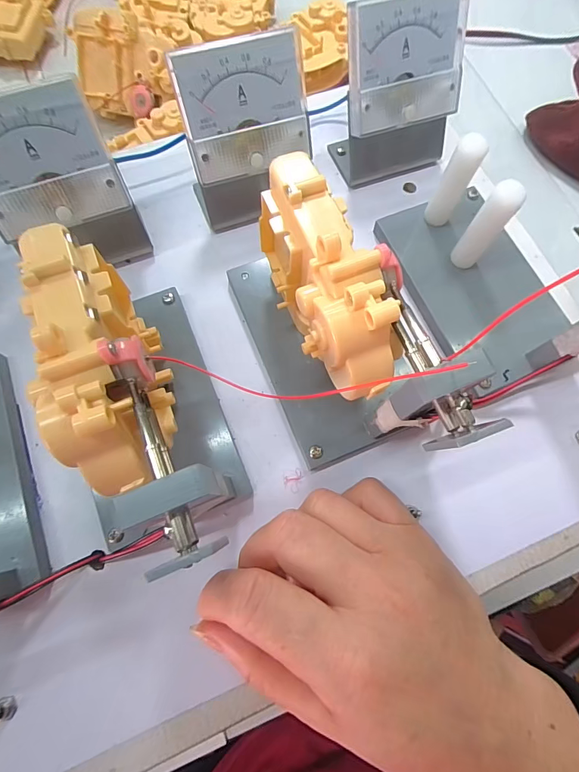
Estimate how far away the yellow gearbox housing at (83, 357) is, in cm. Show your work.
Endpoints: (66, 228), (94, 490)
Real size ≈ 11.0 cm
Size in the image = sqrt((94 - 66)^2 + (490 - 228)^2) = 263 px
Focal length ≈ 380 px
Distance from the camera = focal length * real size / size in the image = 380 * 11.0 / 263 = 15.9 cm
